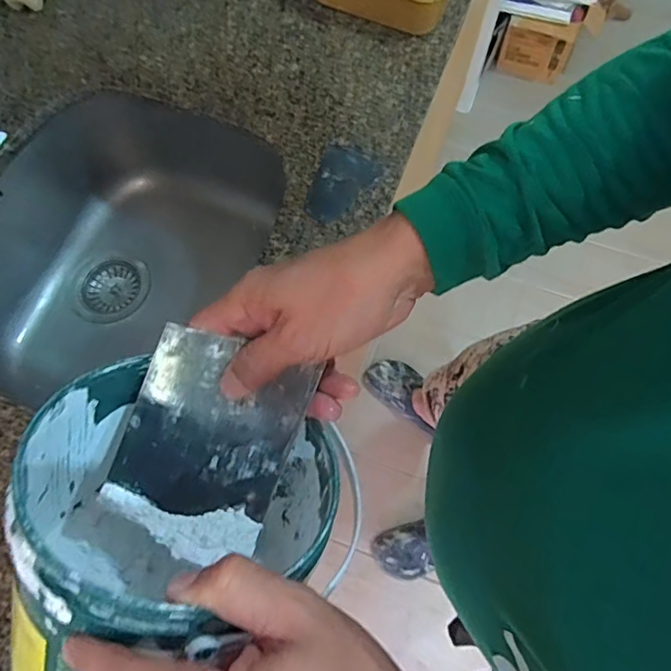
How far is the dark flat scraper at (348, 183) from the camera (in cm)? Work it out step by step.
Edge pixels: (361, 149), (315, 220)
Actual span ≈ 9.6 cm
Span in the image = sqrt((361 - 315)^2 + (220 - 149)^2) = 85 px
Focal length ≈ 540 px
Depth = focal length * actual span / span in the image = 540 * 9.6 / 85 = 61.0 cm
